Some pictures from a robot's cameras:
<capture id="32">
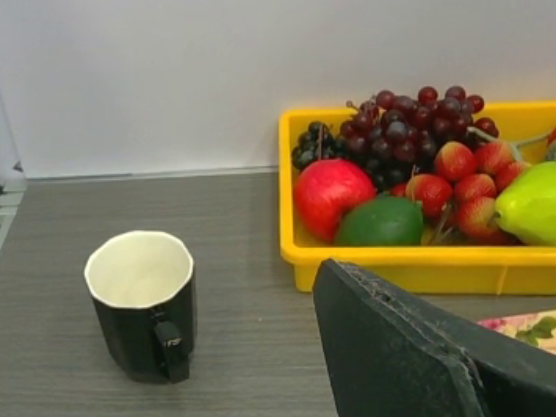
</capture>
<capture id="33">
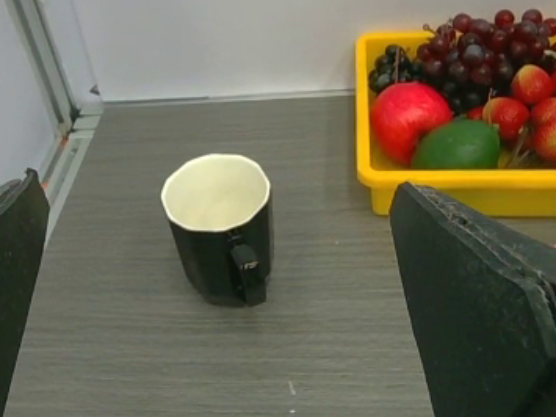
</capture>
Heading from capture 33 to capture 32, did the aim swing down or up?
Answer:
Up
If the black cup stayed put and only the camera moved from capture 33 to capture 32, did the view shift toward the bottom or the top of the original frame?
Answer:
The top
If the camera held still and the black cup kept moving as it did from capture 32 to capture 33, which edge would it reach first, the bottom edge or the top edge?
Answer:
The top edge
